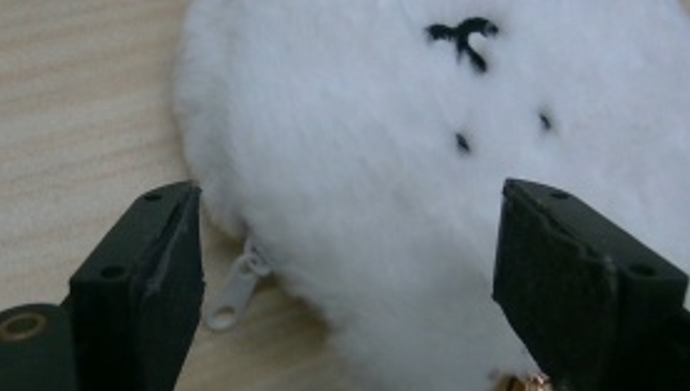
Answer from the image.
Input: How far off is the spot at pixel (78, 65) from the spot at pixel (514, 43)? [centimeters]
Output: about 11.0 cm
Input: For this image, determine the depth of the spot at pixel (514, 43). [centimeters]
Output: about 14.1 cm
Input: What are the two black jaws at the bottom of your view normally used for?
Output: Gripping and holding objects
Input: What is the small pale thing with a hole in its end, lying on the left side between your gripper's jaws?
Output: A zipper pull
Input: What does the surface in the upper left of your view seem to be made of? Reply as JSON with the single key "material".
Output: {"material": "wood"}
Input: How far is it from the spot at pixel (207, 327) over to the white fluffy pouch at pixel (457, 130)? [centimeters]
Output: about 7.3 cm
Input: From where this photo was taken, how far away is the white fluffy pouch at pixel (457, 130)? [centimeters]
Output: about 12.8 cm
